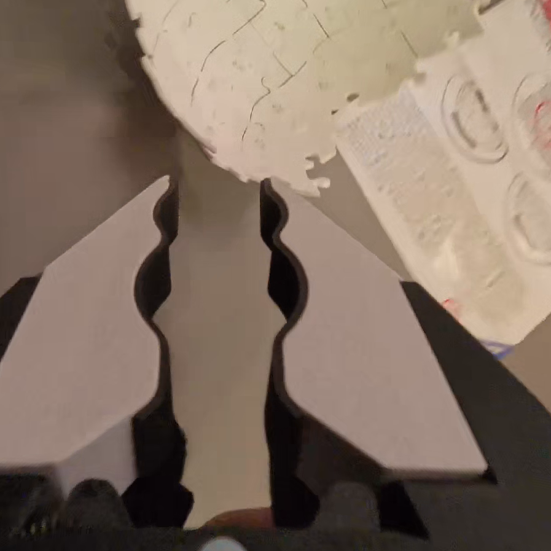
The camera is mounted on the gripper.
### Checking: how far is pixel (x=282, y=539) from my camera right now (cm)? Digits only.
5.5

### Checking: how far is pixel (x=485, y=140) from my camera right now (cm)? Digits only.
27.3

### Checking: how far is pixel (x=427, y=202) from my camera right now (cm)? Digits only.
25.3

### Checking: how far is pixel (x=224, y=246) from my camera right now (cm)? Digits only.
19.9

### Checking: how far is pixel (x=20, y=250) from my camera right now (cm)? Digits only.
16.2

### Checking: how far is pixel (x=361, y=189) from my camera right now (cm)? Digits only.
23.4

